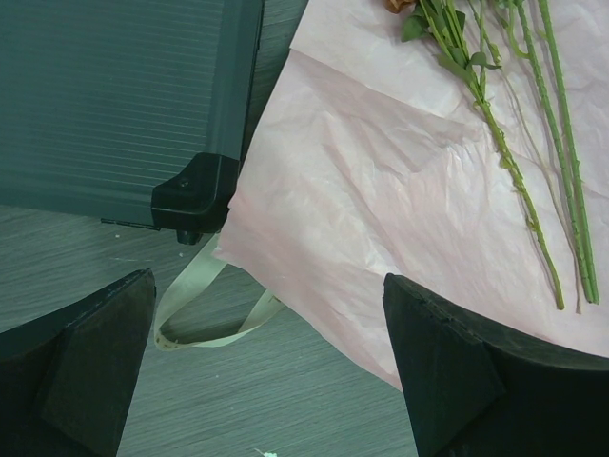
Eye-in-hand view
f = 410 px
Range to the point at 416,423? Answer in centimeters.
11.9 cm
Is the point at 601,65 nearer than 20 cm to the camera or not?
nope
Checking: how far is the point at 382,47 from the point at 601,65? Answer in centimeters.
21.0 cm
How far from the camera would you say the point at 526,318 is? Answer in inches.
14.9 in
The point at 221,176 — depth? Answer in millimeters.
256 mm
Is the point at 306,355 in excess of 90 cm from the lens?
nope
